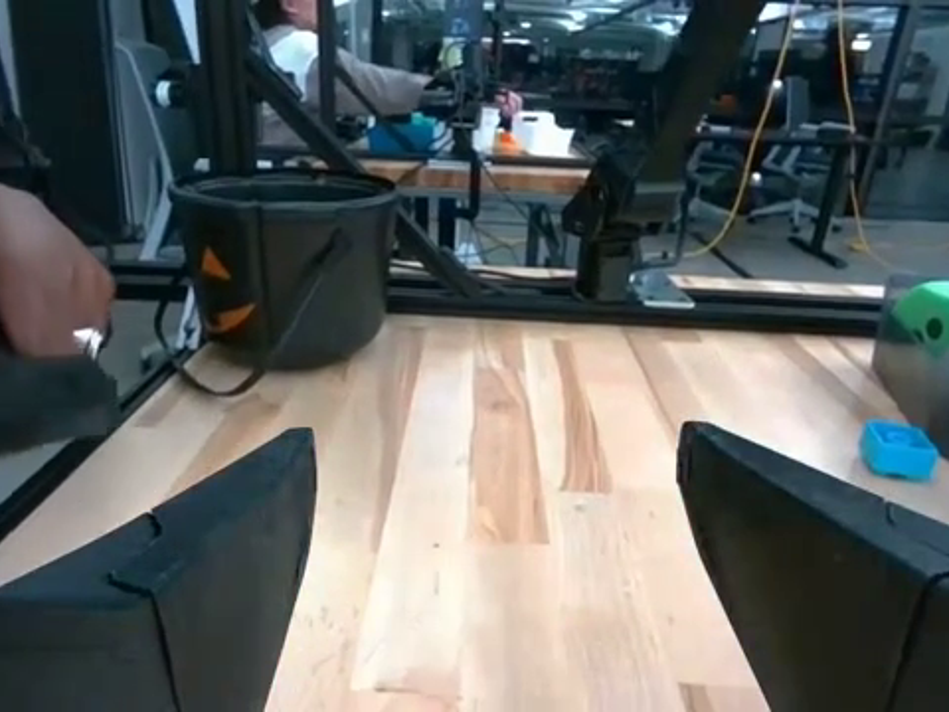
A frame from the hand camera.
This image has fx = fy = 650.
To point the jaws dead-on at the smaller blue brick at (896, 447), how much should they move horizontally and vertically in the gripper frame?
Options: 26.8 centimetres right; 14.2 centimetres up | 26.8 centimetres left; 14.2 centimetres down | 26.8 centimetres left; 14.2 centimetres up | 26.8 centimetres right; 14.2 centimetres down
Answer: 26.8 centimetres right; 14.2 centimetres down
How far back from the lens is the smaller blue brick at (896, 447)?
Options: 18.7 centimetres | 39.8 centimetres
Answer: 39.8 centimetres
